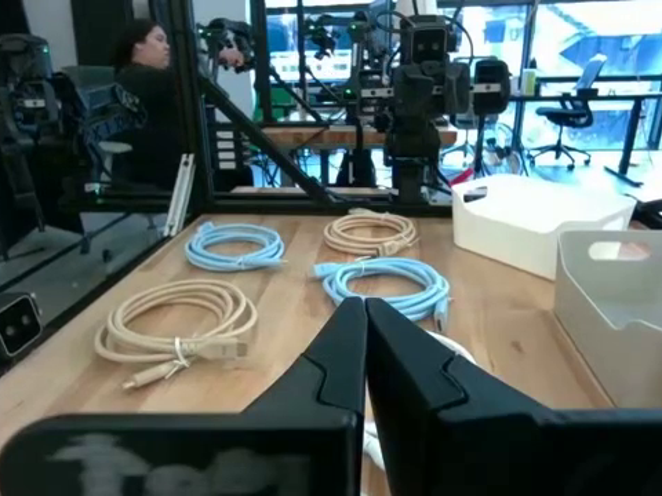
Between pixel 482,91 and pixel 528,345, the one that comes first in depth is pixel 528,345.
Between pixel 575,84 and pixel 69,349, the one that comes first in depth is pixel 69,349.
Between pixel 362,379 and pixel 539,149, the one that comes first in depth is pixel 362,379.
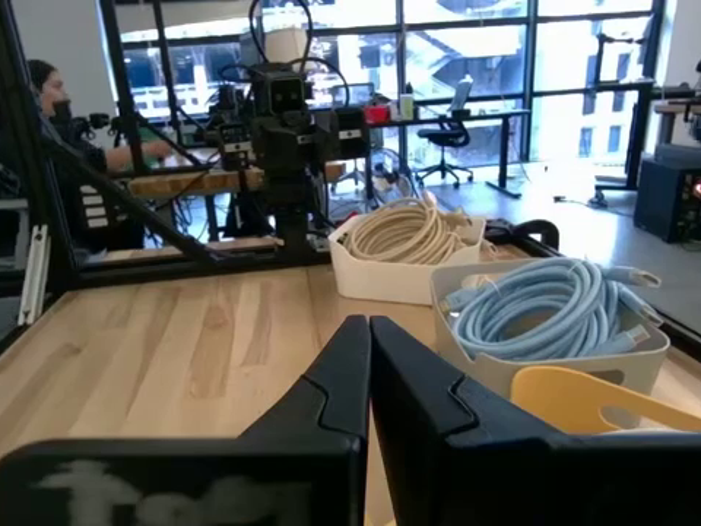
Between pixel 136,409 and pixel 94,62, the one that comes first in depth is pixel 136,409.
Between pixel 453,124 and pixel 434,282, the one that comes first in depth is pixel 434,282.
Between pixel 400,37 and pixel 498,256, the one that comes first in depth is pixel 498,256.
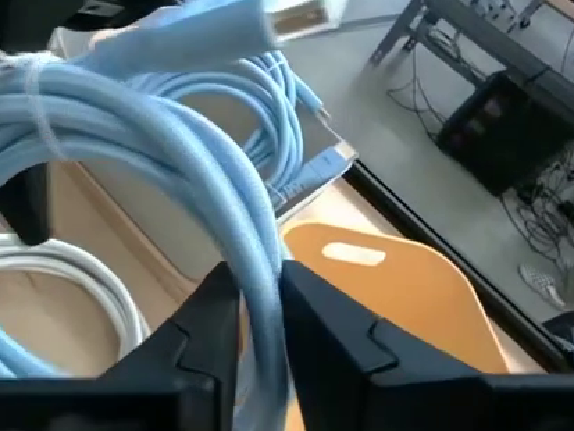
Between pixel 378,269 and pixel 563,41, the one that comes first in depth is pixel 378,269.
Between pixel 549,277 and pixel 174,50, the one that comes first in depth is pixel 174,50.
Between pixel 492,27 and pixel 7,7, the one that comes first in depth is pixel 7,7.
